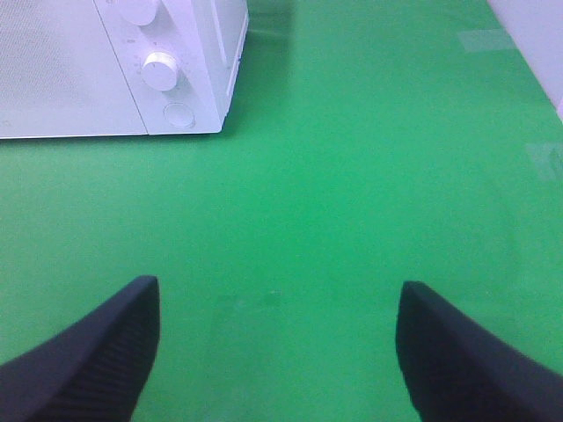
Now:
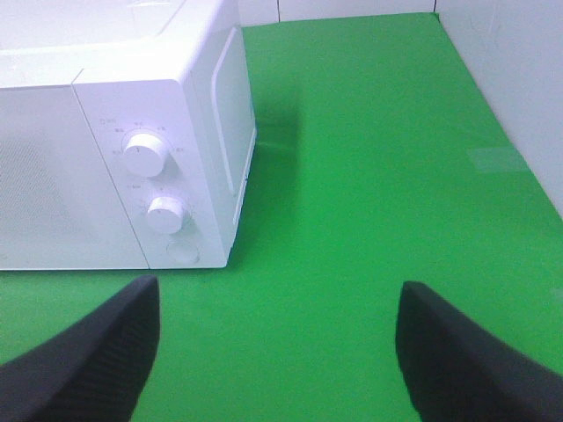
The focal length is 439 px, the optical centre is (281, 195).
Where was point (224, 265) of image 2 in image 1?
[219, 130]
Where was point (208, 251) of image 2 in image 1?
[204, 114]
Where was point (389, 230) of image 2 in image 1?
[377, 103]
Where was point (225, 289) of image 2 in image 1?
[220, 154]
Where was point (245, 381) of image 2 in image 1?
[240, 223]
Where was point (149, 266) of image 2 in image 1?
[147, 132]
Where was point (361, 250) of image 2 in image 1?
[350, 119]
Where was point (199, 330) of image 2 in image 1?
[196, 186]
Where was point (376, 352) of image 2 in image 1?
[359, 200]
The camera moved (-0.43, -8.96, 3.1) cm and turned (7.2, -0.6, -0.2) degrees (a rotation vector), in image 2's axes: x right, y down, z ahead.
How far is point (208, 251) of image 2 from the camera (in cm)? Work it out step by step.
In image 1: (204, 114)
Lens distortion: small
Without the rotation = (204, 114) rotated by (-7.2, 0.6, 0.2) degrees = (210, 170)
Disparity in y = 170 - 251 = -81 px
Pixels from centre = 170 - 195 = -25 px
Depth = (focal length · move down - pixels from centre · move ahead) / disparity = (439 · (-8.96) - (-25) · 3.1) / (-81) = (-3933.44 - (-77.5)) / (-81) = -3855.94 / (-81) = 47.6 cm
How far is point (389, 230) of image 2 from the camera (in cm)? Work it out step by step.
In image 1: (377, 103)
Lens distortion: small
Without the rotation = (377, 103) rotated by (-7.2, 0.6, 0.2) degrees = (380, 160)
Disparity in y = 160 - 230 = -70 px
Pixels from centre = 160 - 195 = -35 px
Depth = (focal length · move down - pixels from centre · move ahead) / disparity = (439 · (-8.96) - (-35) · 3.1) / (-70) = (-3933.44 - (-108.5)) / (-70) = -3824.94 / (-70) = 54.6 cm
